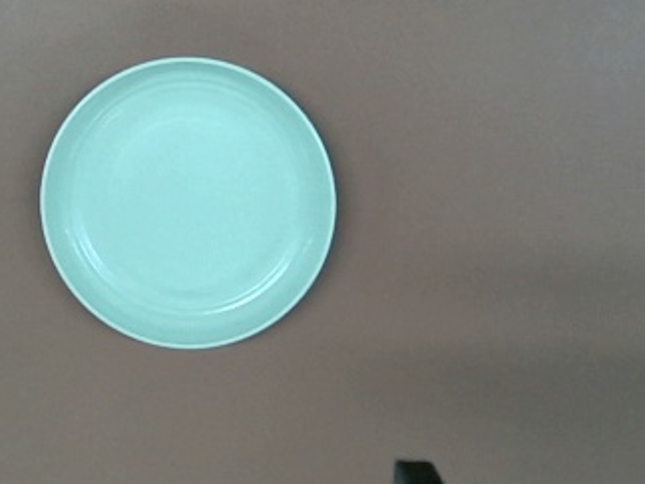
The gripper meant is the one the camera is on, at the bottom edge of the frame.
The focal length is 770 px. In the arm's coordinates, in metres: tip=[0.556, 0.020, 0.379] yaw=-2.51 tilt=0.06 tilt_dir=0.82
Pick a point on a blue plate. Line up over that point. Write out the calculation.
Blue plate: pixel (186, 178)
Spot straight below the gripper: (232, 213)
Gap right in the picture ~ -0.033 m
Gap up in the picture ~ 0.025 m
Picture right, in the arm's axes = (cos(yaw), sin(yaw)) = (cos(-2.51), sin(-2.51)) = (-0.807, -0.590)
Picture up, in the arm's axes = (-sin(yaw), cos(yaw)) = (0.590, -0.807)
Move = gap right * picture right + gap up * picture up = -0.033 * (-0.807, -0.590) + 0.025 * (0.590, -0.807) = (0.041, -0.001) m
New position = tip + move = (0.556, 0.020) + (0.041, -0.001) = (0.597, 0.019) m
Length of the move = sqrt(0.041**2 + (-0.001)**2) = 0.041 m
Lined up to begin with (within 0.02 m)? 0.041 >= 0.02, so no
